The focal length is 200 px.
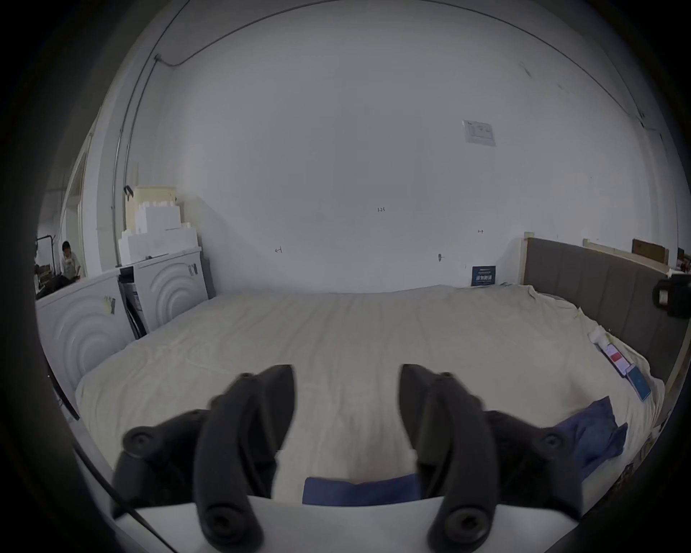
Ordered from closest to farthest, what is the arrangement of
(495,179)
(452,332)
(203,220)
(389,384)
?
(389,384) → (452,332) → (495,179) → (203,220)

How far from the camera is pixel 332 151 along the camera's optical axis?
3.380ft

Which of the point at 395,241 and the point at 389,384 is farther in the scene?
the point at 395,241

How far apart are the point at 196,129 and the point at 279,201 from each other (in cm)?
110.2

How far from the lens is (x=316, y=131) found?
100.6 cm

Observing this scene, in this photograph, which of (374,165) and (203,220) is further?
(203,220)

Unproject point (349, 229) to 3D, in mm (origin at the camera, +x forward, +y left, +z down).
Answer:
(1135, -22, -271)

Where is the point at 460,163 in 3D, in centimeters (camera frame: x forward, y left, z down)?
(94.6, -66.2, -66.3)

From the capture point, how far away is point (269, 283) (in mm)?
1288

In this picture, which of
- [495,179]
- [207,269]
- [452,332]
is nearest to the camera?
[452,332]

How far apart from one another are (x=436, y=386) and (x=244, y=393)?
8.3 centimetres

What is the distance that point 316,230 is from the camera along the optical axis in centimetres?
116.1

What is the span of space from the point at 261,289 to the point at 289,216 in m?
0.52

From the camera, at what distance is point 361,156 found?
1.02 m

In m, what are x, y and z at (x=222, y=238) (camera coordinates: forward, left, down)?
(1.260, 0.879, -0.275)

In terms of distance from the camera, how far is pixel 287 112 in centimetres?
98.5

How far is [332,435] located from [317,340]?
0.36 m

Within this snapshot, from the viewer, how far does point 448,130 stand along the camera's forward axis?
2.954 feet

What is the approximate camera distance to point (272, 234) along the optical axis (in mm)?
1203

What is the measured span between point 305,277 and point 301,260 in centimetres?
10.7

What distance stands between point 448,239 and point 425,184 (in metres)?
0.34

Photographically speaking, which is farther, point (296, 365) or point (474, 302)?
point (474, 302)

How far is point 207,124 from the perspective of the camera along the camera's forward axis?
41.13 inches
